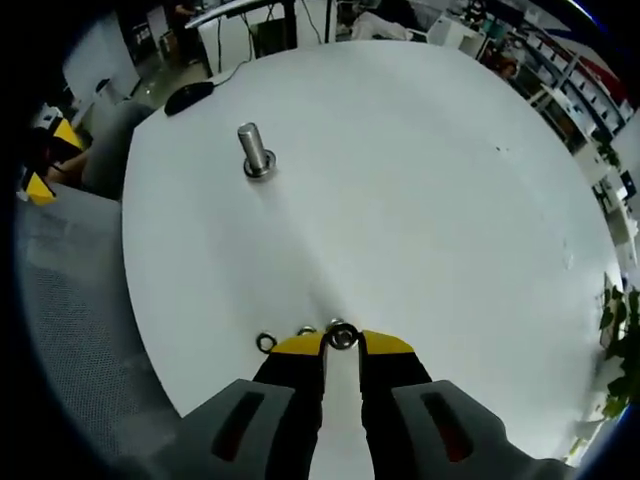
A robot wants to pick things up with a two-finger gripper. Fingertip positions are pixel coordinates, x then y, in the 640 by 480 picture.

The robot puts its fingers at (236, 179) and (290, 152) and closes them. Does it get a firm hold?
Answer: No

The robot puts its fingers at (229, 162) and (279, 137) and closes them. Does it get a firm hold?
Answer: Yes

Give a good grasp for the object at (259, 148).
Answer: [[235, 159], [274, 143]]

